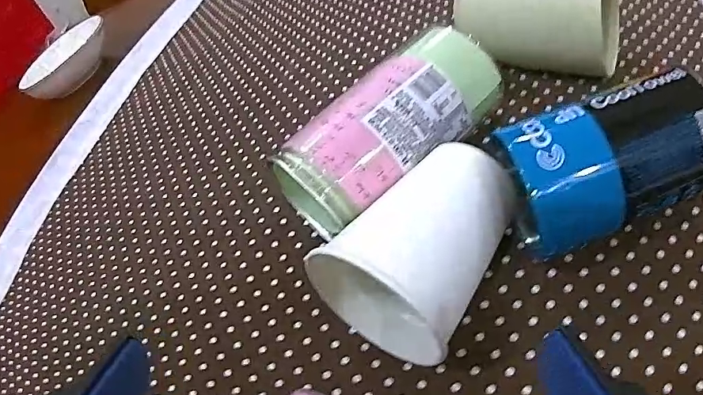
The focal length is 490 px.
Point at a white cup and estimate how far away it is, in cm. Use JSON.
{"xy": [400, 275], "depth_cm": 18.2}
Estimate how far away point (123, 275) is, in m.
0.339
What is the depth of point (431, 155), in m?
0.235
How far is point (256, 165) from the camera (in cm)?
36.2
